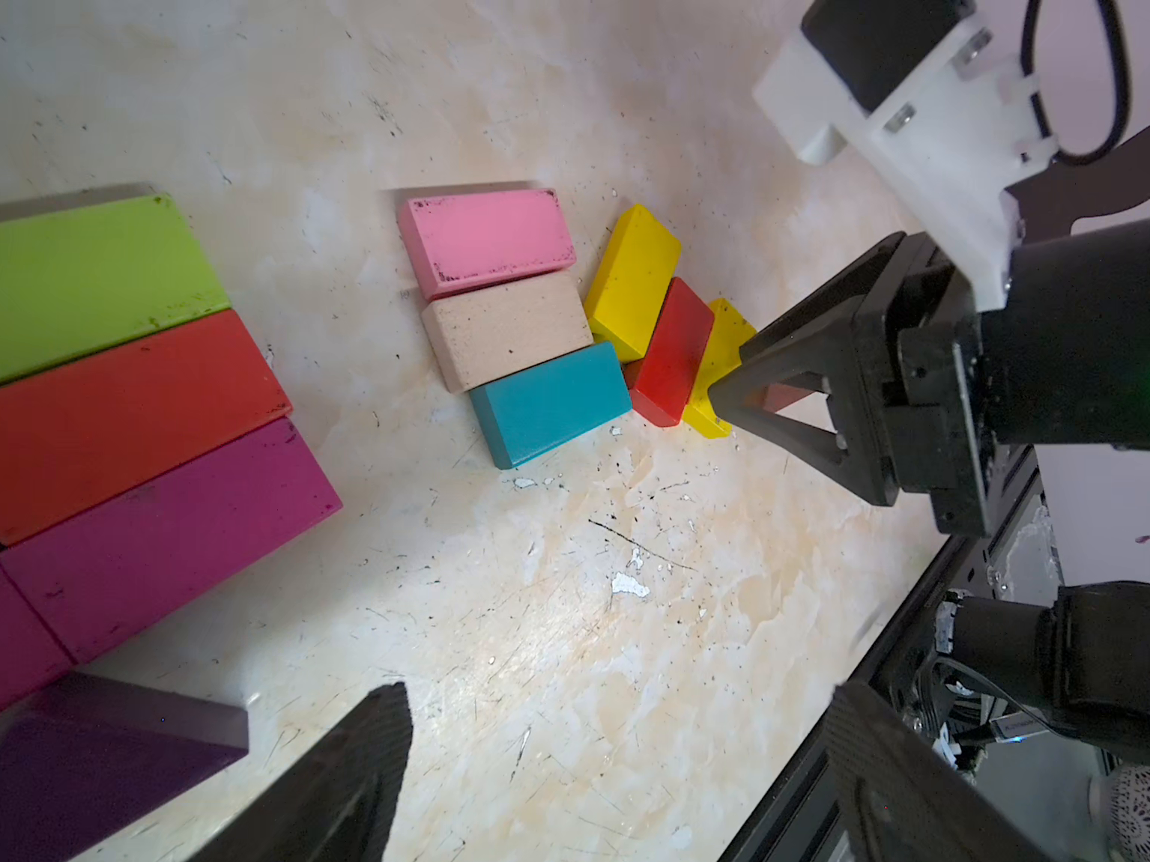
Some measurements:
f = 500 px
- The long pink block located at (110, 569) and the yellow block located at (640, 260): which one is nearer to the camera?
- The long pink block
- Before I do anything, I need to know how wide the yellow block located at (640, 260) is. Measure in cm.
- 3.3 cm
